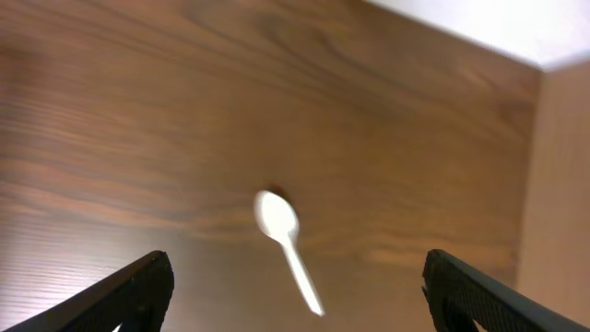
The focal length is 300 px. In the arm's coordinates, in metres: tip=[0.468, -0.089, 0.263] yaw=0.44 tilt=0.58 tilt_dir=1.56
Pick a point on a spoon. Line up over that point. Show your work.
Spoon: pixel (277, 220)
Where the gripper would land: (231, 212)
Gap right in the picture ≈ 0.056 m
Gap up in the picture ≈ -0.011 m
Picture right, in the arm's axes = (cos(yaw), sin(yaw)) = (cos(0.44), sin(0.44)) = (0.905, 0.426)
Picture up, in the arm's axes = (-sin(yaw), cos(yaw)) = (-0.426, 0.905)
Move = gap right × picture right + gap up × picture up = 0.056 × (0.905, 0.426) + (-0.011) × (-0.426, 0.905) = (0.055, 0.014) m
Target = tip + move = (0.468, -0.089) + (0.055, 0.014) = (0.523, -0.075) m
Distance to move = √(0.055² + 0.014²) = 0.057 m
Lined up before moving (within 0.02 m)? 0.057 ≥ 0.02, so no
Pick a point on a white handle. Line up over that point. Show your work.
White handle: pixel (293, 259)
Where the gripper would land: (231, 212)
Gap right in the picture ≈ 0.078 m
Gap up in the picture ≈ -0.060 m
Picture right, in the arm's axes = (cos(yaw), sin(yaw)) = (cos(0.44), sin(0.44)) = (0.905, 0.426)
Picture up, in the arm's axes = (-sin(yaw), cos(yaw)) = (-0.426, 0.905)
Move = gap right × picture right + gap up × picture up = 0.078 × (0.905, 0.426) + (-0.060) × (-0.426, 0.905) = (0.096, -0.021) m
Target = tip + move = (0.468, -0.089) + (0.096, -0.021) = (0.564, -0.110) m
Distance to move = √(0.096² + (-0.021)²) = 0.098 m
Lined up before moving (within 0.02 m)? 0.098 ≥ 0.02, so no
